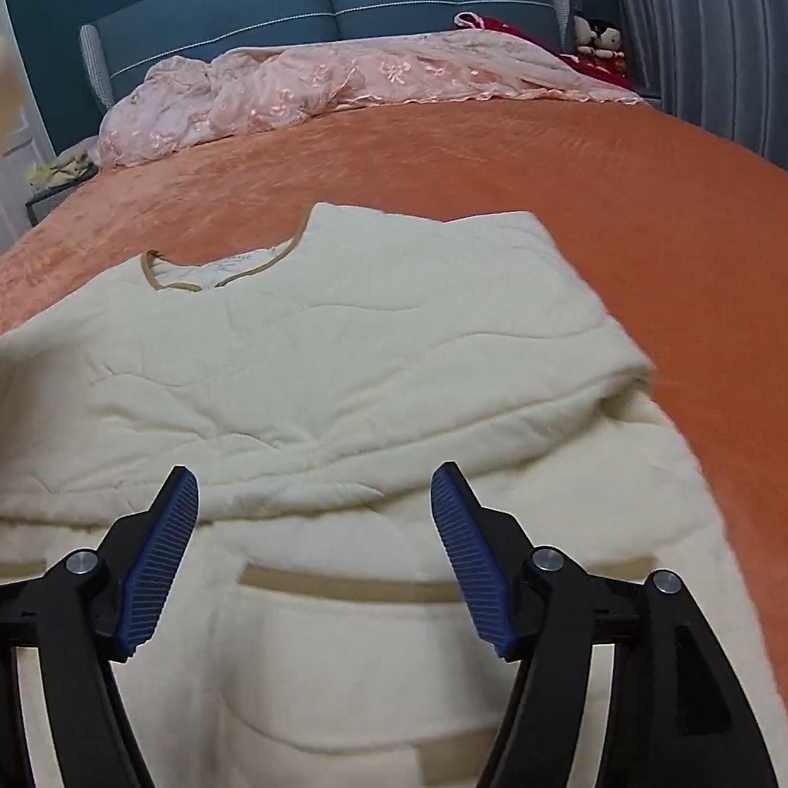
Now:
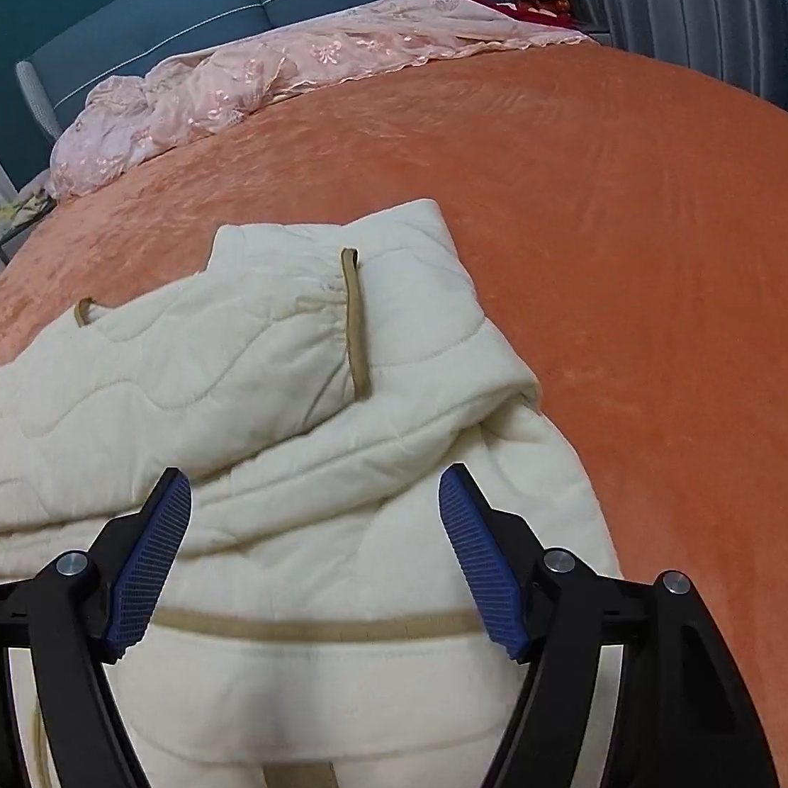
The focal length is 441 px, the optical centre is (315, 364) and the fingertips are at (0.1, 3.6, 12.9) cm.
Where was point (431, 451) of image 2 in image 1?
[573, 417]
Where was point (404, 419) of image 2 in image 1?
[536, 390]
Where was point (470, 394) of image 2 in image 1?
[606, 371]
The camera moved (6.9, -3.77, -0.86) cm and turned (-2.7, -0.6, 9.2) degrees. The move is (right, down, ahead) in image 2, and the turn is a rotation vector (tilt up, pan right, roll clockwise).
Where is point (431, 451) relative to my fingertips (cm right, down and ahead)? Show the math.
Match in image 1: (573, 417)
Lens distortion: too large to triangulate
Depth ~ 17.1 cm
Right of the camera ~ 4.7 cm
Down from the camera ~ 3.5 cm
Offset = (right, down, depth) - fingertips = (4.7, 3.5, 17.1) - (0.1, 3.6, 12.9) = (4.6, -0.1, 4.2) cm
Between the fingers? no
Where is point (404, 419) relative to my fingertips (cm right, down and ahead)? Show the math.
Match in image 1: (536, 390)
Lens distortion: too large to triangulate
Depth ~ 18.2 cm
Right of the camera ~ 3.8 cm
Down from the camera ~ 2.4 cm
Offset = (right, down, depth) - fingertips = (3.8, 2.4, 18.2) - (0.1, 3.6, 12.9) = (3.7, -1.2, 5.3) cm
Between the fingers? no
